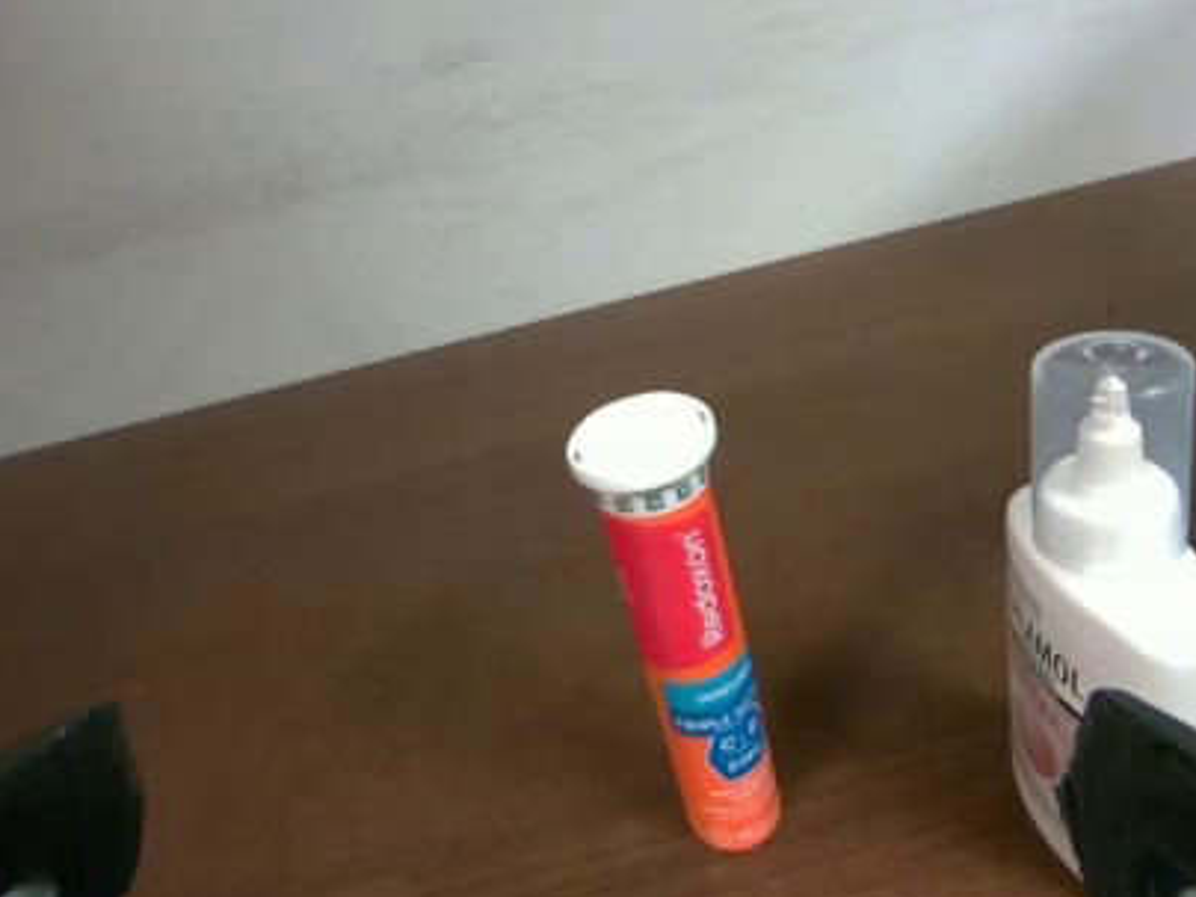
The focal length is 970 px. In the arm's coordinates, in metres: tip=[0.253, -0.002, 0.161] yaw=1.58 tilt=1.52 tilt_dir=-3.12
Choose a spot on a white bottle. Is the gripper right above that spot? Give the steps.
White bottle: pixel (1111, 599)
Spot straight below the gripper: below the image
Offset right in the image ~ 0.090 m
Offset up in the image ~ 0.088 m
Image right, in the arm's axes = (cos(yaw), sin(yaw)) = (cos(1.58), sin(1.58)) = (-0.009, 1.000)
Image up, in the arm's axes = (-sin(yaw), cos(yaw)) = (-1.000, -0.009)
Move = offset right * image right + offset up * image up = 0.090 * (-0.009, 1.000) + 0.088 * (-1.000, -0.009) = (-0.089, 0.089) m
New position = tip + move = (0.253, -0.002) + (-0.089, 0.089) = (0.164, 0.087) m
Length of the move = sqrt((-0.089)**2 + 0.089**2) = 0.126 m
Lined up (within 0.02 m)? 0.126 >= 0.02, so no
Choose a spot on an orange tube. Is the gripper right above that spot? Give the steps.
Orange tube: pixel (673, 623)
Spot straight below the gripper: below the image
Offset right in the image ~ -0.003 m
Offset up in the image ~ 0.110 m
Image right, in the arm's axes = (cos(yaw), sin(yaw)) = (cos(1.58), sin(1.58)) = (-0.009, 1.000)
Image up, in the arm's axes = (-sin(yaw), cos(yaw)) = (-1.000, -0.009)
Move = offset right * image right + offset up * image up = -0.003 * (-0.009, 1.000) + 0.110 * (-1.000, -0.009) = (-0.110, -0.004) m
New position = tip + move = (0.253, -0.002) + (-0.110, -0.004) = (0.143, -0.006) m
Length of the move = sqrt((-0.110)**2 + (-0.004)**2) = 0.110 m
Lined up (within 0.02 m)? 0.110 >= 0.02, so no
